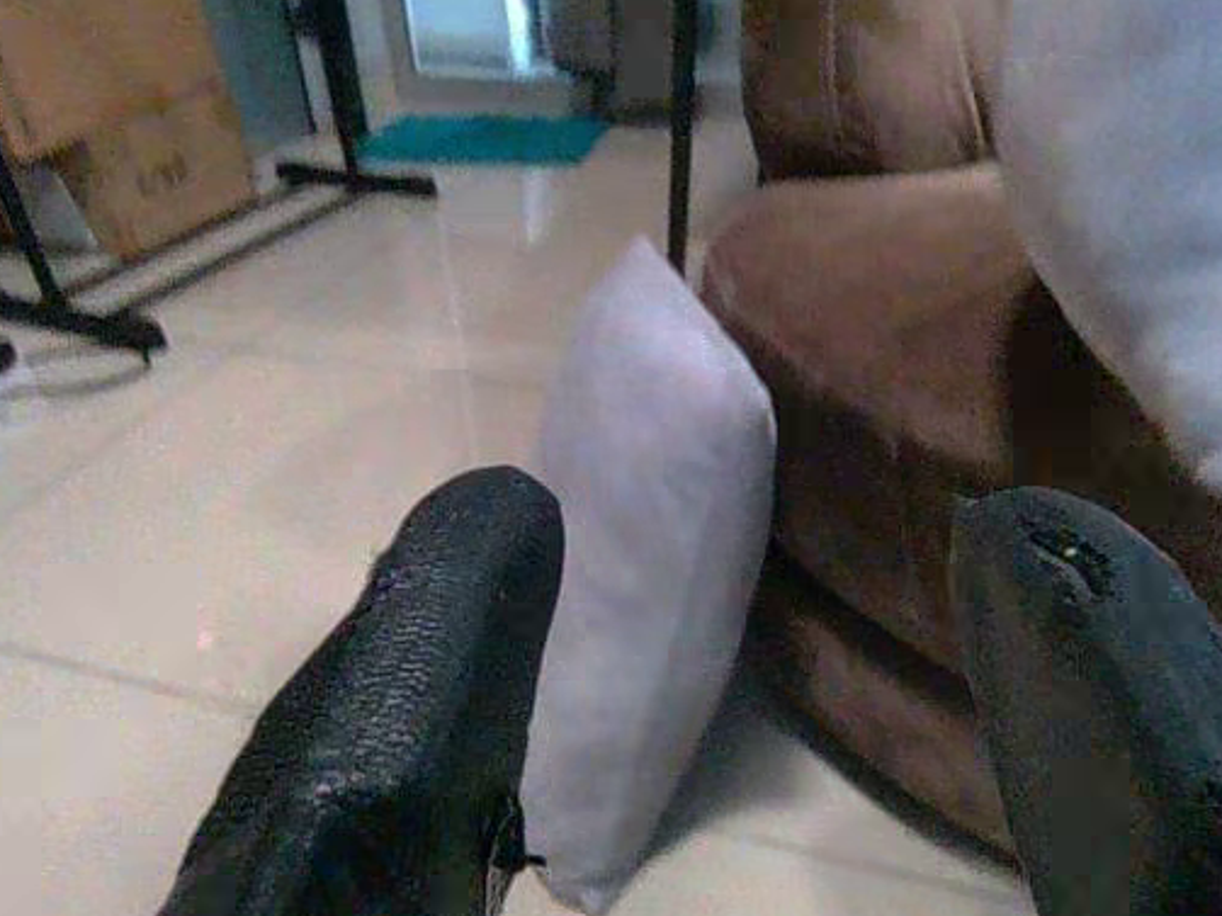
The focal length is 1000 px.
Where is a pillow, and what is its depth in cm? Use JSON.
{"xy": [659, 436], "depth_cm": 53.7}
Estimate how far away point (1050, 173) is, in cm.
33.7
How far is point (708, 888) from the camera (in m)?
0.682
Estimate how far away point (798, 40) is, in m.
0.718
